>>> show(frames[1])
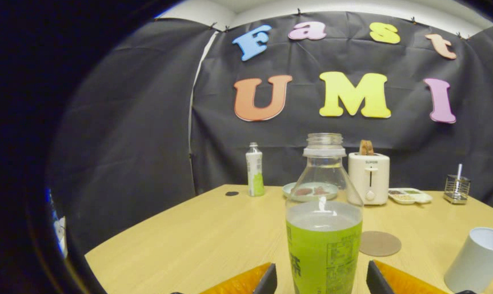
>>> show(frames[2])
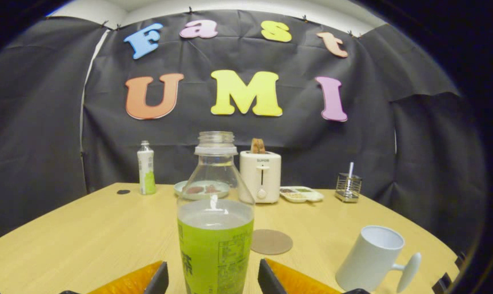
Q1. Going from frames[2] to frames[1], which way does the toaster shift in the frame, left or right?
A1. Right

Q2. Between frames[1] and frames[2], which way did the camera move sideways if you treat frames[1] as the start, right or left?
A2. Right

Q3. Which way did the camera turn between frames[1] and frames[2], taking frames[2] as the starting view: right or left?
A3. Left

